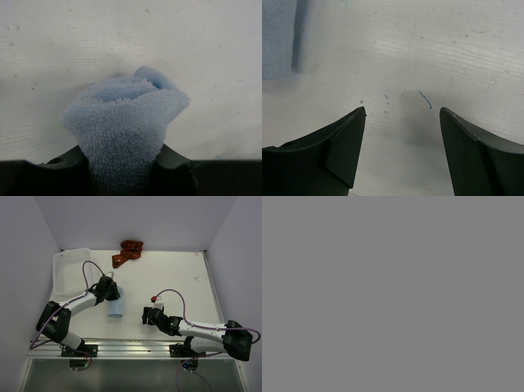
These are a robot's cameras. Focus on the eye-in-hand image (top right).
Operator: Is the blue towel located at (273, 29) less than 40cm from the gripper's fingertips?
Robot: yes
